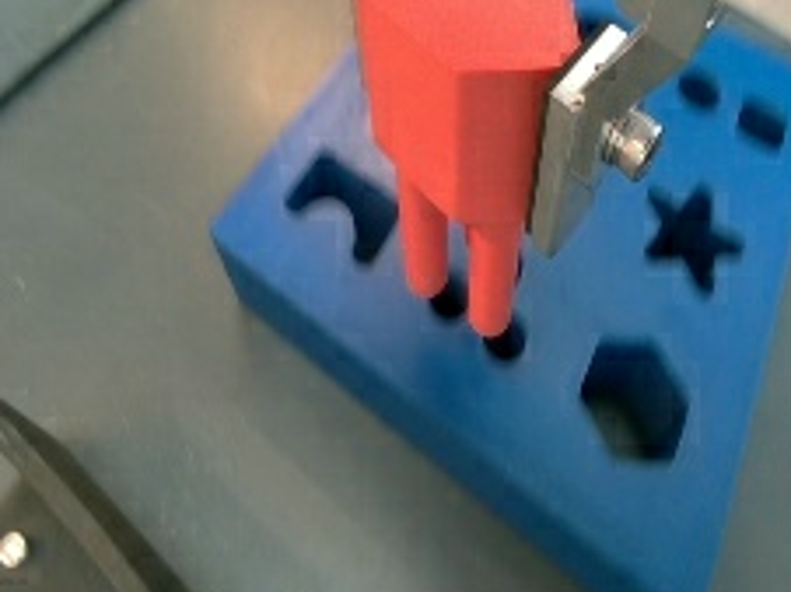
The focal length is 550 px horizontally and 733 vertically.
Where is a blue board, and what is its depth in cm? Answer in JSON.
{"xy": [610, 425], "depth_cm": 26.1}
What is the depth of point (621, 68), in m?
0.103
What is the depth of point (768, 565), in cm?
23.7
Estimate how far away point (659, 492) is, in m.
0.201
